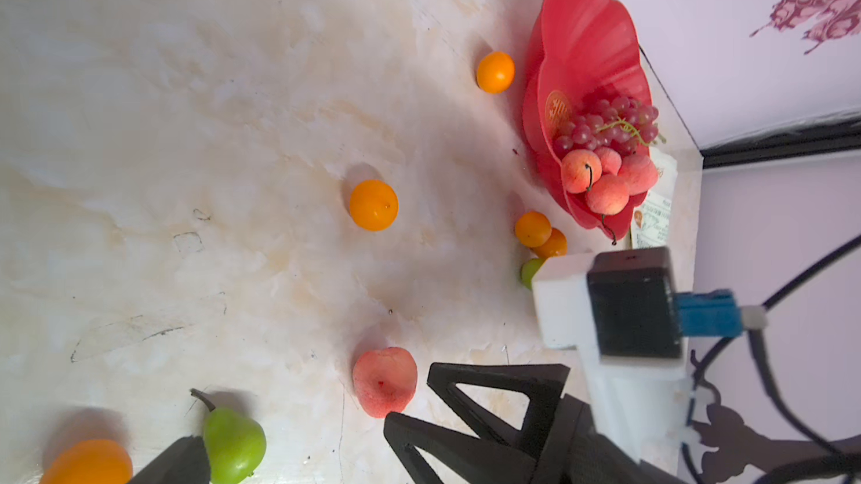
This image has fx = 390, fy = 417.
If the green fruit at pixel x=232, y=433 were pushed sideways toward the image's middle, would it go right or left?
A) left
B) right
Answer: B
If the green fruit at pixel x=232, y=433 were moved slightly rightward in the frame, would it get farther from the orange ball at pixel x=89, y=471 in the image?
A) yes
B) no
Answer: A
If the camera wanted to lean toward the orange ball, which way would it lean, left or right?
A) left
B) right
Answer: A
